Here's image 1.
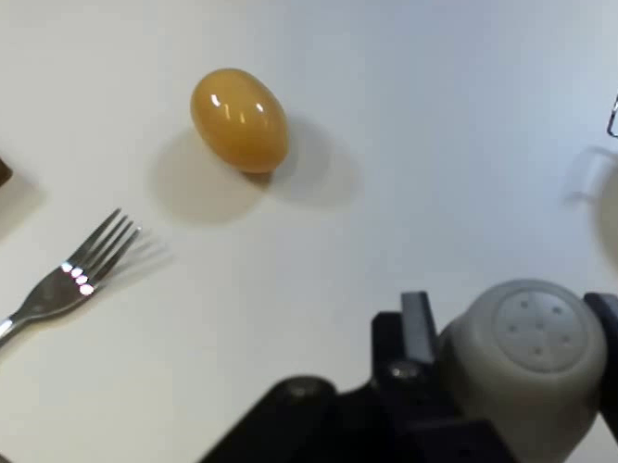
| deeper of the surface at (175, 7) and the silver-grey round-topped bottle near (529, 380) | The surface at (175, 7) |
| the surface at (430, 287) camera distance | 0.34 m |
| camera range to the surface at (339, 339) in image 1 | 0.33 m |
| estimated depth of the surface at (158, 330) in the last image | 0.34 m |
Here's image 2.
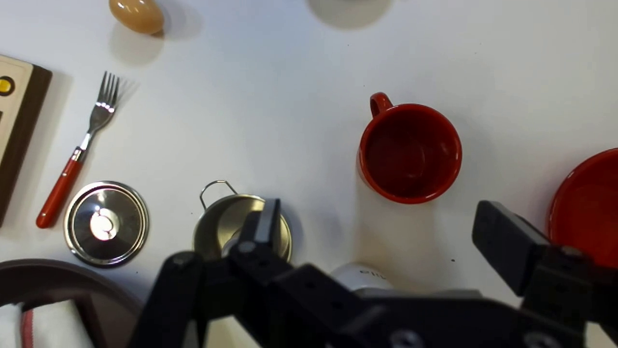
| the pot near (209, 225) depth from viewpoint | 0.37 m |
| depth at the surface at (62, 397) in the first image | 0.33 m |
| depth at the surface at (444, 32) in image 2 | 0.41 m |
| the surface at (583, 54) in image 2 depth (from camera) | 0.40 m |
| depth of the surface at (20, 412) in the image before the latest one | 0.32 m |
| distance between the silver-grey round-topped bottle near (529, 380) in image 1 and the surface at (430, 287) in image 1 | 0.21 m |
